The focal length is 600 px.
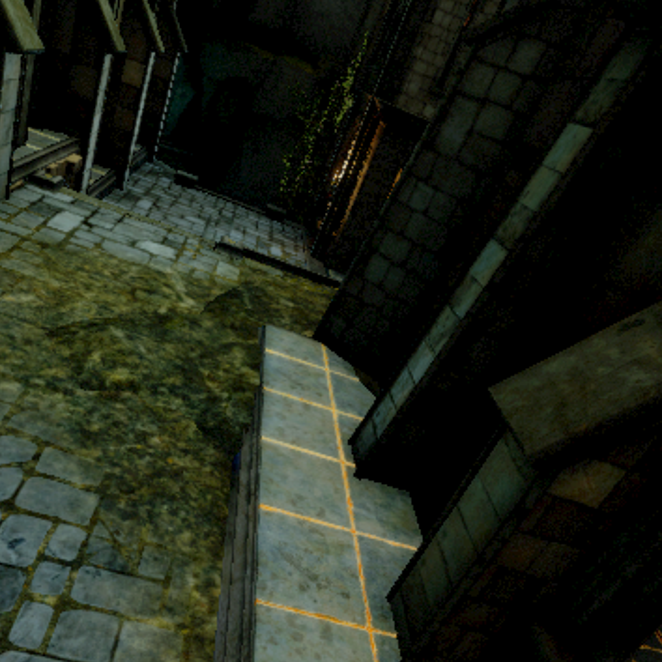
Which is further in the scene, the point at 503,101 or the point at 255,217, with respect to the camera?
the point at 255,217

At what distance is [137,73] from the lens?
65.9 ft

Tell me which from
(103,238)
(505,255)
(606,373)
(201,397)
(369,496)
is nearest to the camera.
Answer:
(606,373)

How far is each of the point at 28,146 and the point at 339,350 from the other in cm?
850

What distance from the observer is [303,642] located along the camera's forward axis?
400 centimetres

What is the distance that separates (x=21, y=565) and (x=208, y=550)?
1.50 m

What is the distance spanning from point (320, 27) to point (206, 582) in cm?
3080

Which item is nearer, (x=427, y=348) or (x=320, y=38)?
(x=427, y=348)

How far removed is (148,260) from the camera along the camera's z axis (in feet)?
34.2

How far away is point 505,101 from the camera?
7.60m

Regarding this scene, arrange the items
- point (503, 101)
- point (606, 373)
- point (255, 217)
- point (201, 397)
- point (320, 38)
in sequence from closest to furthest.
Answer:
point (606, 373)
point (201, 397)
point (503, 101)
point (255, 217)
point (320, 38)

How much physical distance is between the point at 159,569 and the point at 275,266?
9.05 meters

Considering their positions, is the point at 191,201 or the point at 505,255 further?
the point at 191,201

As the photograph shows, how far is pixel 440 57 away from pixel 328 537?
17279 mm

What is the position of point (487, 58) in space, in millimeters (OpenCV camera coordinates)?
(1735, -3026, 7715)

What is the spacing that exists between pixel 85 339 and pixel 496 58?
5746mm

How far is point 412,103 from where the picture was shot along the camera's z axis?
19.7 meters

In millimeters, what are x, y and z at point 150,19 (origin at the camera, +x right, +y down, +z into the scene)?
(-5632, -9319, 19634)

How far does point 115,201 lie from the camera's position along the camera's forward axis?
20.0m

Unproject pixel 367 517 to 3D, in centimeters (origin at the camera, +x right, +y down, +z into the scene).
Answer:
(35, 184, 570)

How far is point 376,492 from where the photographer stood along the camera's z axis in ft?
20.2

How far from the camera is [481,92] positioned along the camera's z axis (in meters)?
7.76

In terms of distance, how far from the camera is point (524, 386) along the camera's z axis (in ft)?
12.9
